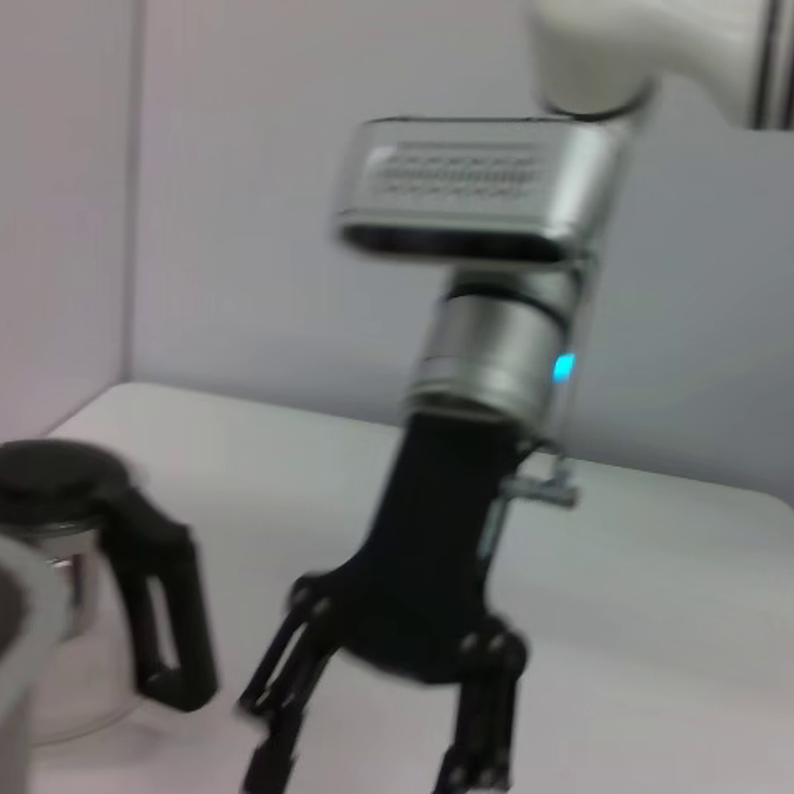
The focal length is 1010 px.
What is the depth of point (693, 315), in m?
0.82
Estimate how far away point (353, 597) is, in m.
0.35
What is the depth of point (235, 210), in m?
0.81
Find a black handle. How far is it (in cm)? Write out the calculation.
Location: (146, 546)
Opposite edges: (134, 489), (187, 709)
Size in pixels = √((187 - 134)² + (709 - 489)²) = 226 px
True size ≈ 10.8 cm
Distance from the camera = focal length × true size / size in pixels = 1010 × 10.8 / 226 = 48.3 cm
